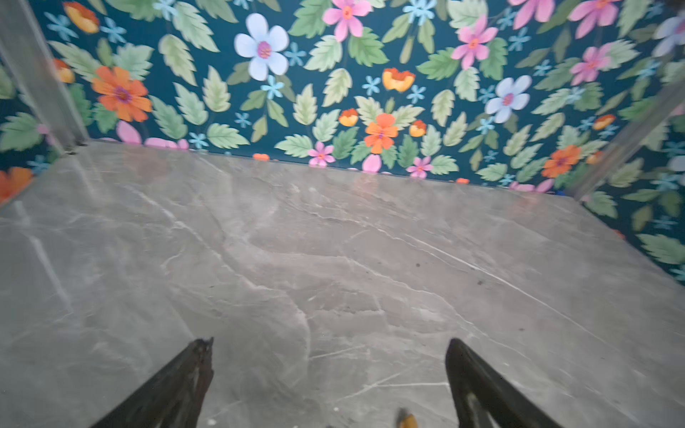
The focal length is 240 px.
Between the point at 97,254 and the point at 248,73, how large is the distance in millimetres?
342

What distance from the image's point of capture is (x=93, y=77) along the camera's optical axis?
40.5 cm

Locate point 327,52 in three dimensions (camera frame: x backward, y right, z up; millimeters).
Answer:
(-420, -2, 271)

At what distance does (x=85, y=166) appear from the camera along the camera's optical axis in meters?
0.385

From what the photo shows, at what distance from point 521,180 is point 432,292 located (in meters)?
0.514

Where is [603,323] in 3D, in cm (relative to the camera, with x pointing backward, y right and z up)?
(-35.4, 40.7, -14.7)

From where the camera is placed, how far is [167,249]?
307mm

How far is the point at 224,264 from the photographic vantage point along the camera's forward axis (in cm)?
30.7

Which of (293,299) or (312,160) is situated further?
(312,160)

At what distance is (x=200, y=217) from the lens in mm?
355

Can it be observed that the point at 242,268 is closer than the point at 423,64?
Yes

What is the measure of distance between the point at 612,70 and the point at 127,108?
0.951 m

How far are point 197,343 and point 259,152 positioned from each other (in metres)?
0.474

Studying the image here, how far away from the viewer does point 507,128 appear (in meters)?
0.544

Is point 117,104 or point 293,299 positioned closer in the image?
point 293,299

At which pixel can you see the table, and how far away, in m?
(334, 240), 0.372 m

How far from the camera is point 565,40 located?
446 mm

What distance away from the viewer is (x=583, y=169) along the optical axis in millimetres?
633
